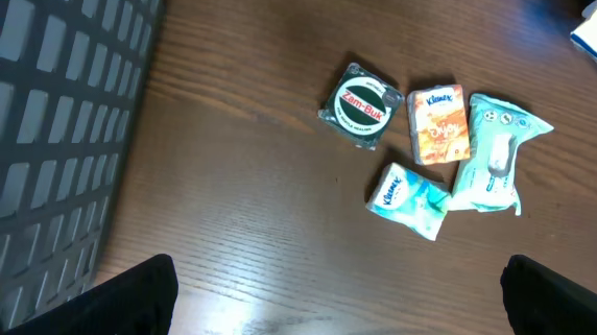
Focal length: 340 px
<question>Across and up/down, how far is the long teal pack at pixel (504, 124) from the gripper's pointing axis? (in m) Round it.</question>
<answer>Aligning the claw with the long teal pack at pixel (504, 124) in the gripper's frame takes 0.17 metres to the right and 0.05 metres down.</answer>
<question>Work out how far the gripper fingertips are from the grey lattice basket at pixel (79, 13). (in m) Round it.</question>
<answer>I estimate 0.19 metres.</answer>
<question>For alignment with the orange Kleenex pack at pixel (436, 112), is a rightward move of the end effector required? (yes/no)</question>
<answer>Yes.</answer>
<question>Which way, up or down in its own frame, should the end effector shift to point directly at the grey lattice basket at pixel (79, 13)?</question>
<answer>Move the gripper up.</answer>
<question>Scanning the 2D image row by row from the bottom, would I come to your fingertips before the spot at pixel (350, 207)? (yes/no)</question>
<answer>Yes.</answer>
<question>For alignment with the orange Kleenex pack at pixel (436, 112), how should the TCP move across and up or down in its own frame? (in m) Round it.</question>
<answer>It's 0.10 metres to the right and 0.03 metres down in the gripper's frame.</answer>
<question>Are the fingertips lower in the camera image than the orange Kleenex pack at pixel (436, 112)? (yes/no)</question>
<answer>Yes.</answer>
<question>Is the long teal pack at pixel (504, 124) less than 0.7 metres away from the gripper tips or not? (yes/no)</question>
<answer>Yes.</answer>
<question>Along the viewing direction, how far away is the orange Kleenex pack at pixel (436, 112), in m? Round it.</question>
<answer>Roughly 0.33 metres from the viewpoint.</answer>
